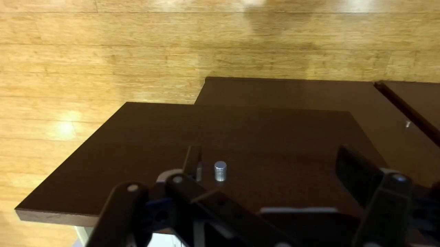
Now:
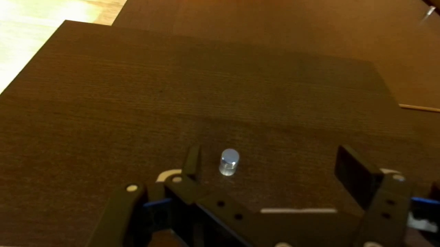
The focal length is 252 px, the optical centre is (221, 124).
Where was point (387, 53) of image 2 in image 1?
hidden
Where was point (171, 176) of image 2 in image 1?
on the gripper
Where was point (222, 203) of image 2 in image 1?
on the gripper
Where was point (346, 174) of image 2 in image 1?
on the gripper
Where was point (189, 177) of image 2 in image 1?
on the gripper
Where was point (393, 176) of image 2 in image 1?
on the gripper
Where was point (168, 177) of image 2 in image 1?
on the gripper
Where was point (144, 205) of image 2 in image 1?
on the gripper
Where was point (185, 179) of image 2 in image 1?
on the gripper
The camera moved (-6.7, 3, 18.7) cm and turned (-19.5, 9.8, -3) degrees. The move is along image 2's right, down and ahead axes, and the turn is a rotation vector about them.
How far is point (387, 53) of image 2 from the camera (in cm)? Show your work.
In image 1: hidden, so can't triangulate
Estimated depth ≈ 45.3 cm
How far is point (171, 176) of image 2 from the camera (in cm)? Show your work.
In image 1: it moves with the camera, so can't triangulate
Estimated depth ≈ 11.7 cm
